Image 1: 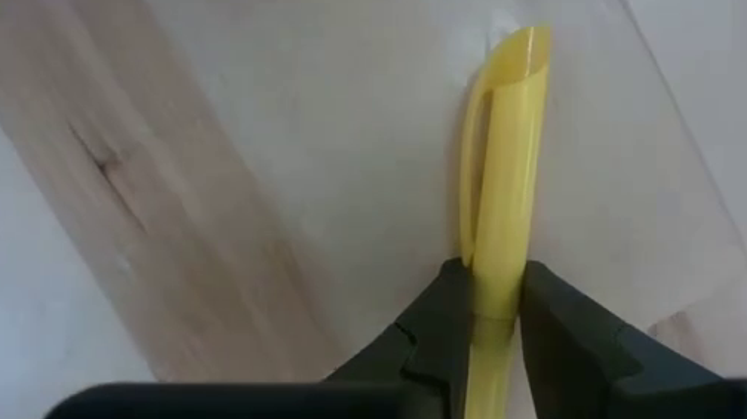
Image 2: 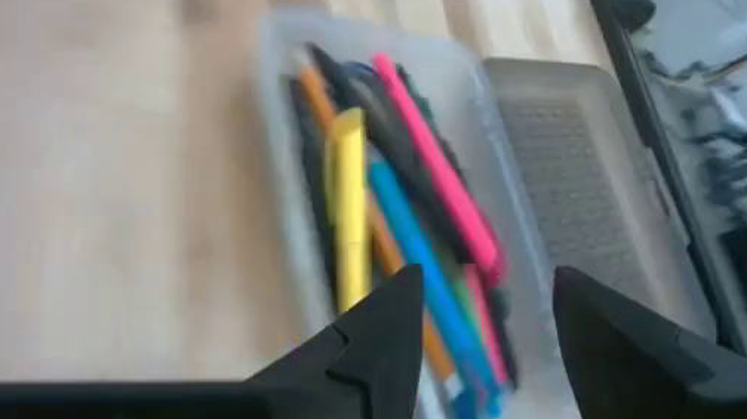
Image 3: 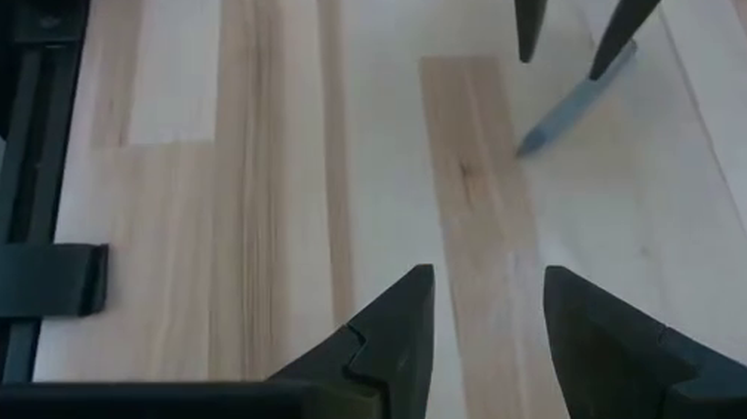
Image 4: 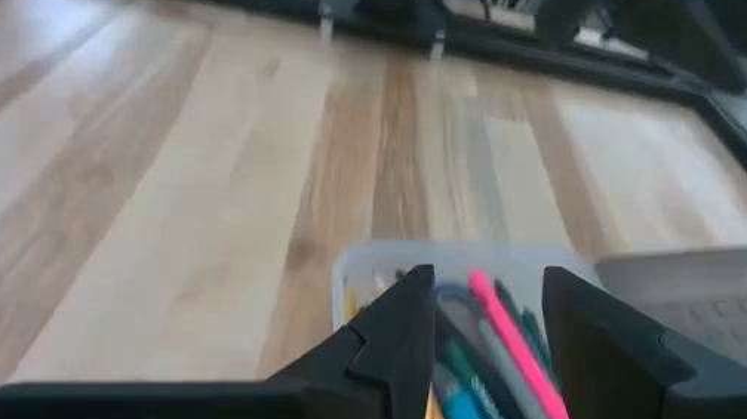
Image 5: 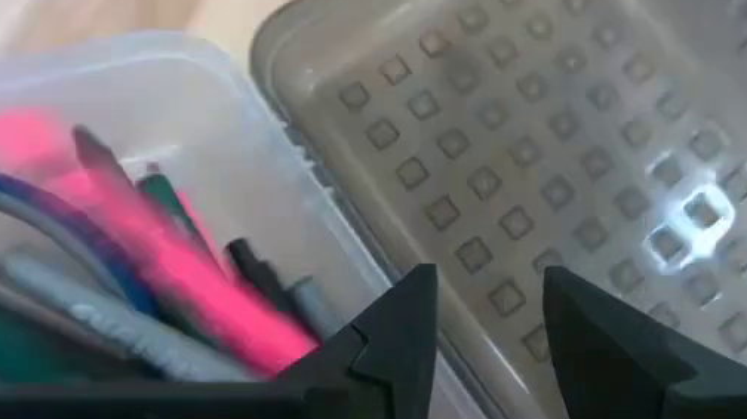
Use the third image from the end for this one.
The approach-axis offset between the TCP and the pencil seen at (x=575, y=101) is 13.1 cm.
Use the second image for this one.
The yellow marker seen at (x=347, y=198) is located 11.2 cm from the end effector's fingertips.
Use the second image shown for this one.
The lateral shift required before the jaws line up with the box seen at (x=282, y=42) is 9.7 cm left.
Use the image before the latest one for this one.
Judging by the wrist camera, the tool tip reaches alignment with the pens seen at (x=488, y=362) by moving down.
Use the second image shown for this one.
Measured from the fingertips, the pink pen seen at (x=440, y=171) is 14.4 cm away.
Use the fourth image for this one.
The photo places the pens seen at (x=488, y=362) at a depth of 21.1 cm.
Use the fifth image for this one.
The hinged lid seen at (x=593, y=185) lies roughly 8.6 cm from the fingertips.
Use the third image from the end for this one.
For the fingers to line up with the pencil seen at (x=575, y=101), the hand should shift 4.9 cm right.
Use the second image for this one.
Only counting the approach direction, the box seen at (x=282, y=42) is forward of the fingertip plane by 17.1 cm.
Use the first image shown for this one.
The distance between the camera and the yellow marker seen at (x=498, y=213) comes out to 9.6 cm.
